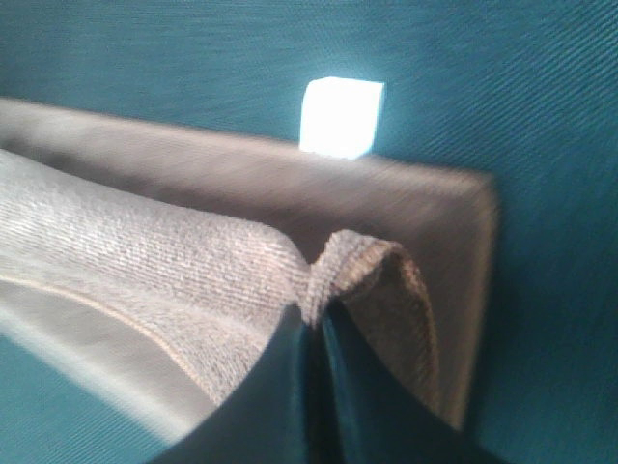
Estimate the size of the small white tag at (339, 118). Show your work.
Actual span ≈ 2.5 cm
Endpoints: (334, 157), (346, 78)
Span in the image = √((346 − 334)² + (157 − 78)²) = 80 px
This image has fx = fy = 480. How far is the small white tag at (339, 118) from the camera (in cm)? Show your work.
Distance = focal length × actual span / span in the image = 480 × 2.5 / 80 = 15.0 cm
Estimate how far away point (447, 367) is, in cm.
14.0
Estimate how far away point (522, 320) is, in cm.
13.1
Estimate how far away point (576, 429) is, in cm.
12.6
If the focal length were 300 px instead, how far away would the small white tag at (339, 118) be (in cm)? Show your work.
Distance = focal length × actual span / span in the image = 300 × 2.5 / 80 = 9.4 cm
